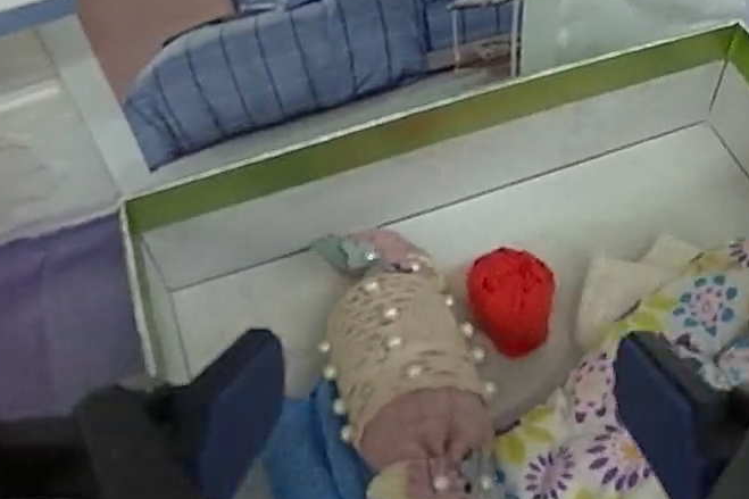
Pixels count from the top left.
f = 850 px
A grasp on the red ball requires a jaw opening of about 3.4 cm.
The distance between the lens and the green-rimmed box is 34.0 cm.
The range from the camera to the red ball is 32.3 cm.
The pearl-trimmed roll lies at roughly 28.8 cm from the camera.
